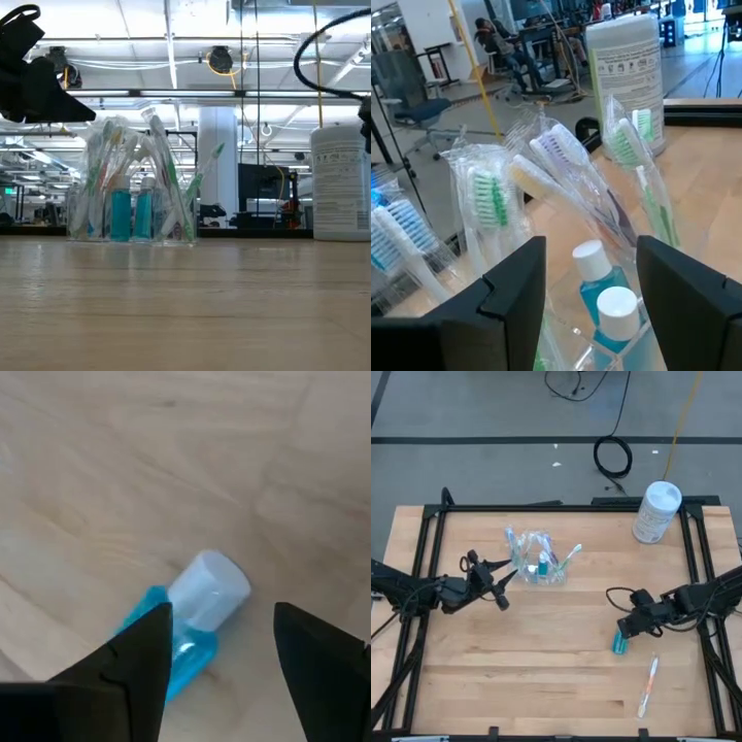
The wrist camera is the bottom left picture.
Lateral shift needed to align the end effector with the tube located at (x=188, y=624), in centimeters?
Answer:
I'd say 1.1 centimeters to the left.
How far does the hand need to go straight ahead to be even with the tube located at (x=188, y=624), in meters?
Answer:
About 0.008 meters along the axis.
